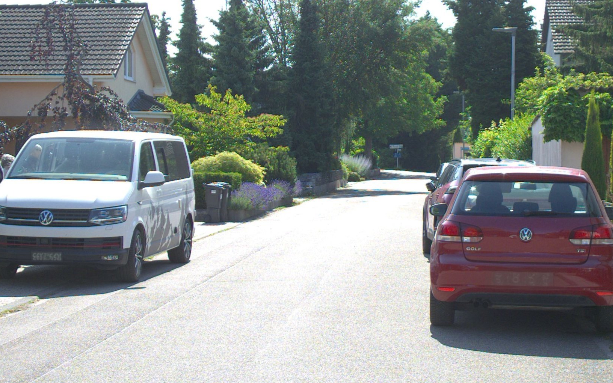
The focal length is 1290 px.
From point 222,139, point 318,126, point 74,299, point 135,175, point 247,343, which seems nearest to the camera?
point 247,343

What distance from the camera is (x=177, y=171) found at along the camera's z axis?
18133mm

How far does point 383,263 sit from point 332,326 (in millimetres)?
6828

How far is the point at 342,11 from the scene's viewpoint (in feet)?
199

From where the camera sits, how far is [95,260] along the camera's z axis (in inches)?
616

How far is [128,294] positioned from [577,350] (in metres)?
5.93

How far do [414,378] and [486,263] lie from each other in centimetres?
229

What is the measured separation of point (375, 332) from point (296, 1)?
49633mm

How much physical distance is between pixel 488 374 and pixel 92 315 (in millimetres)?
4984

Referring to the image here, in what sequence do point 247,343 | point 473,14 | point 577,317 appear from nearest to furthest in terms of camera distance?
point 247,343 → point 577,317 → point 473,14

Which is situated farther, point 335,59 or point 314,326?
point 335,59

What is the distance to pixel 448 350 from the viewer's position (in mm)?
10628

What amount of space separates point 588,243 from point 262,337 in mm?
2943

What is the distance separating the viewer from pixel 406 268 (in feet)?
58.6

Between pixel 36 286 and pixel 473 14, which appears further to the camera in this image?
pixel 473 14

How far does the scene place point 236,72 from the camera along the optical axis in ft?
176

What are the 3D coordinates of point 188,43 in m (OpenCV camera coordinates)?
(-4.99, -6.23, 54.54)

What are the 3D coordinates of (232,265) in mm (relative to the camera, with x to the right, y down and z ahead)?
(-1074, 1071, 18694)

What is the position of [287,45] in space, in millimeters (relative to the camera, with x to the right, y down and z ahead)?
(-927, -7083, 62892)

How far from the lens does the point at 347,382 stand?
29.6ft

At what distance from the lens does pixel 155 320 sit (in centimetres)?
1255

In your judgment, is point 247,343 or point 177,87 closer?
point 247,343

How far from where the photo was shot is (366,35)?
58893 mm
